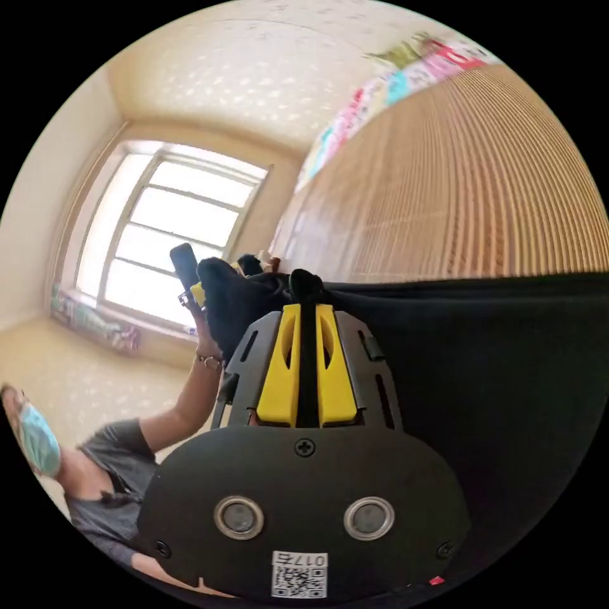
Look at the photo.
1. The point at (231, 202) and the point at (167, 380): which is further from the camera?
point at (231, 202)
2. How far into the scene is the point at (389, 216), counting from the camera? Give it in feet. A rough figure will do. Just the number.
1
3. Let me know the depth of the point at (173, 321). Give it in feet. A rough figure will do. Just the number.
6
4. Is the point at (200, 200) nearer the camera than the point at (391, 221), or is it the reverse?
point at (391, 221)
5. How far does the point at (224, 205) lie from the point of view of this shot? Give it in feet. A rough figure will do. Just the number.
6
